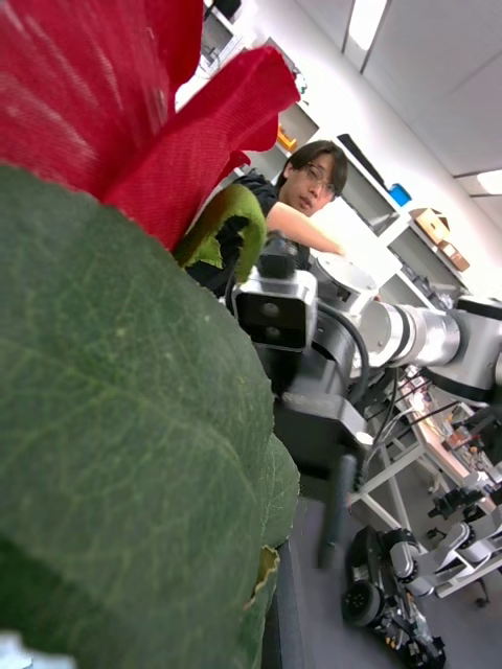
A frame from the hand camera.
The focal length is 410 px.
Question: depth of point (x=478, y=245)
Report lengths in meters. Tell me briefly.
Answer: Point (x=478, y=245) appears at a camera distance of 5.09 m.

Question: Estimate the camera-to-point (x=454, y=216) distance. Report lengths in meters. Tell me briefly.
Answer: From where the picture was taken, point (x=454, y=216) is about 5.08 m away.

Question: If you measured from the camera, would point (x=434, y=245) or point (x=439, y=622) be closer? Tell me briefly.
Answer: Comparing point (x=434, y=245) and point (x=439, y=622), the smaller distance from the camera belongs to point (x=439, y=622).

